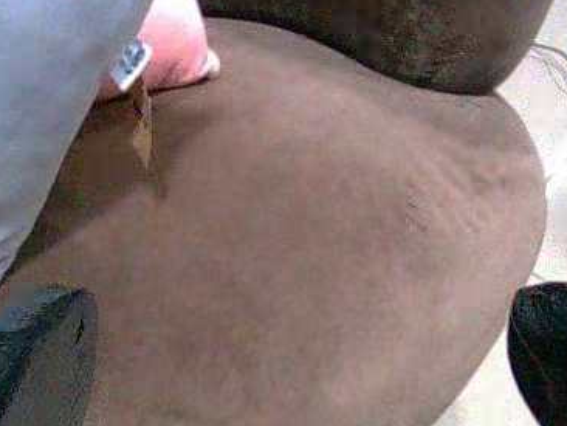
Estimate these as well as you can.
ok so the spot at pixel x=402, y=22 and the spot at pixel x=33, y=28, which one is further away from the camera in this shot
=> The spot at pixel x=402, y=22
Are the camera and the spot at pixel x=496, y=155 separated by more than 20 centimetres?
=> Yes
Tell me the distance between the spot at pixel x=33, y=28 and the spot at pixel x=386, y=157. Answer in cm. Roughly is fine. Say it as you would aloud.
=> Twenty-eight centimetres
